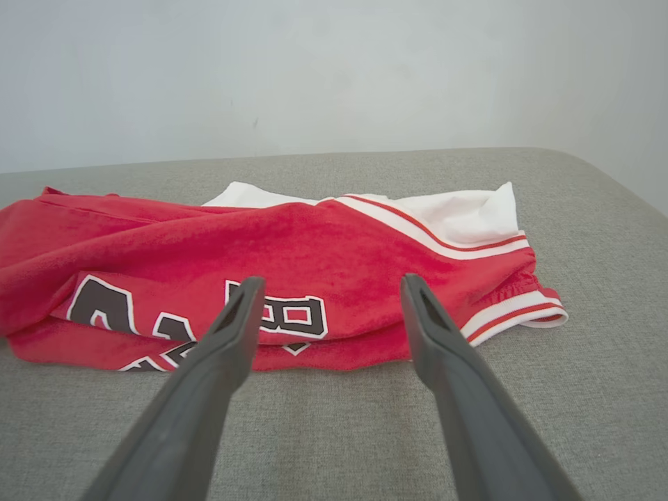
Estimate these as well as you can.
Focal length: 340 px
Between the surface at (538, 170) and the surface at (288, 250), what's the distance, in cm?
Approximately 34.2 cm.
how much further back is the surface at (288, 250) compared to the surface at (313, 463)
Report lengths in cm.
Approximately 6.6 cm.
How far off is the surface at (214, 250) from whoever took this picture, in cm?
Approximately 22.6 cm.
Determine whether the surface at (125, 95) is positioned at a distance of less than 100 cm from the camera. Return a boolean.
True
